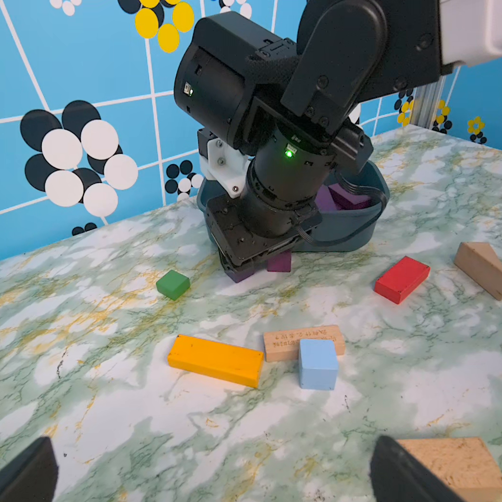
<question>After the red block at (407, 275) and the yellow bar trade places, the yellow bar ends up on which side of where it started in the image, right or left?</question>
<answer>right</answer>
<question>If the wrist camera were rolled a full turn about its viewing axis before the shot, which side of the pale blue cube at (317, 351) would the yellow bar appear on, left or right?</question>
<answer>left</answer>
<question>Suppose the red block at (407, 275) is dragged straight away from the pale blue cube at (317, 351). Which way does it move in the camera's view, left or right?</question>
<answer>right</answer>
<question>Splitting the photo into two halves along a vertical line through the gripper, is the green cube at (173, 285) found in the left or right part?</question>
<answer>left</answer>
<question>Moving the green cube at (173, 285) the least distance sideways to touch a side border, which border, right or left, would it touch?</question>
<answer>left</answer>
